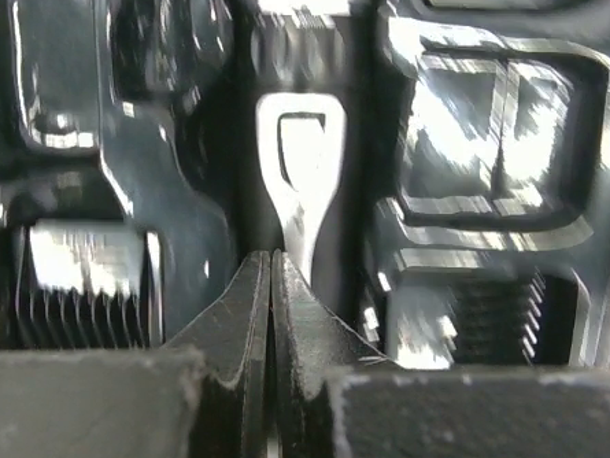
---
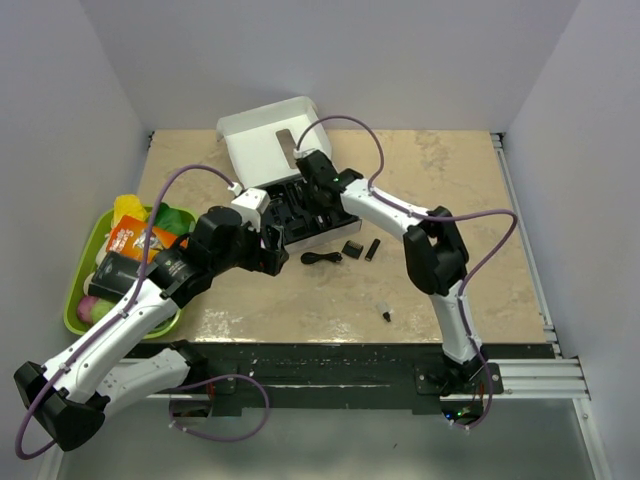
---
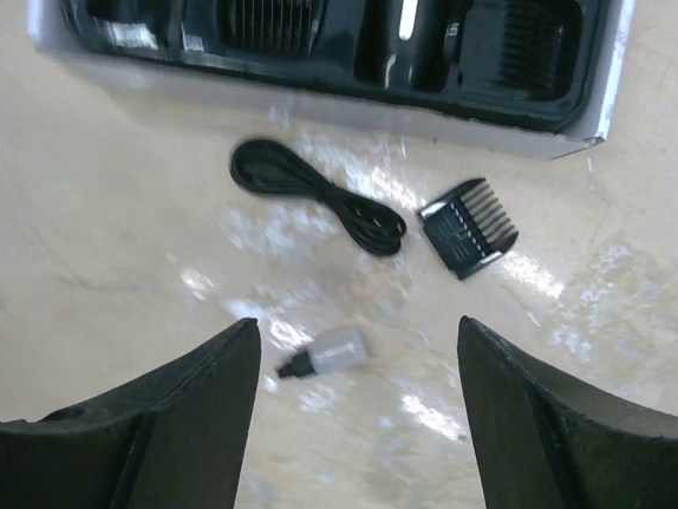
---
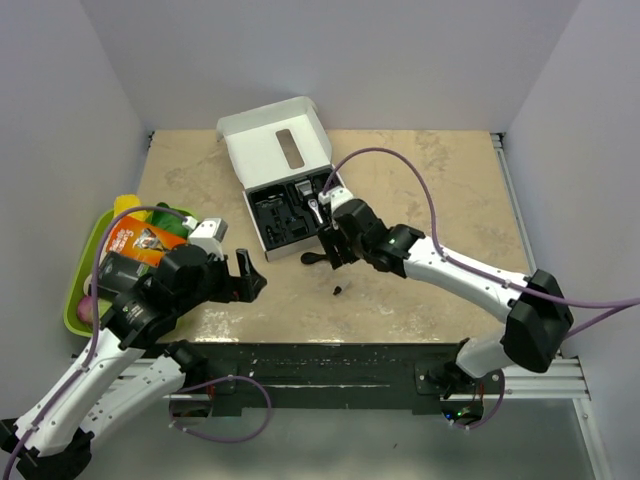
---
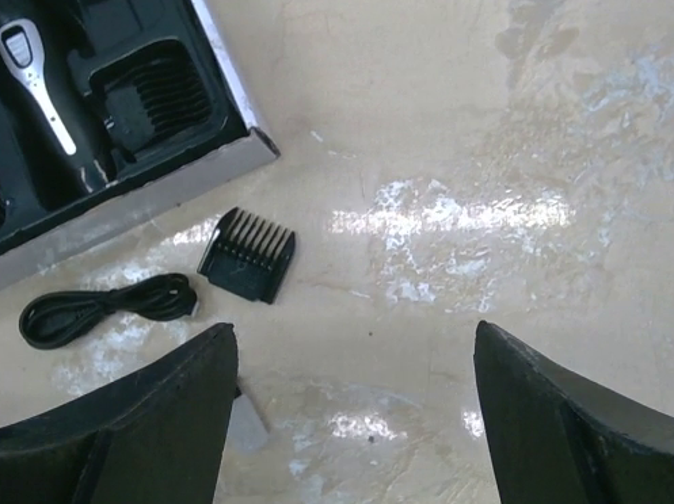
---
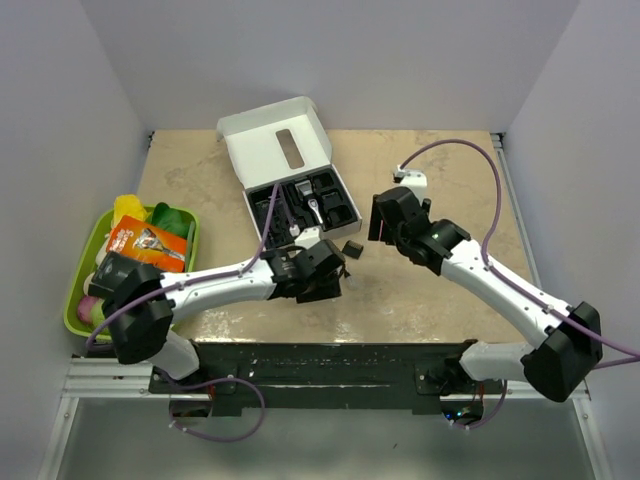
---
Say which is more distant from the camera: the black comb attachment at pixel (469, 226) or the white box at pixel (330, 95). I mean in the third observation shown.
the black comb attachment
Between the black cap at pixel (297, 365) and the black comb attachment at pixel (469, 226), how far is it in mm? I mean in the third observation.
about 133 mm
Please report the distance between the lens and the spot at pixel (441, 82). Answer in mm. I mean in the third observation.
about 225 mm
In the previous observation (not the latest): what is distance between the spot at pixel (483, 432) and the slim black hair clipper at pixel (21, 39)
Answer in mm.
about 342 mm
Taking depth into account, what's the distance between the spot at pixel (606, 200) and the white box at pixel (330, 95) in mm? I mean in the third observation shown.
about 180 mm
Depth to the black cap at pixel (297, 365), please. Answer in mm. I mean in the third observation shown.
about 282 mm
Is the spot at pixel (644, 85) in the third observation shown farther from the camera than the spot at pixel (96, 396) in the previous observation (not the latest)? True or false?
true
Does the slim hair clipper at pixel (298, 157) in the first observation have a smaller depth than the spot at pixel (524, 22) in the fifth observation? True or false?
true
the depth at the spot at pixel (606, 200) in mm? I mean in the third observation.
about 274 mm
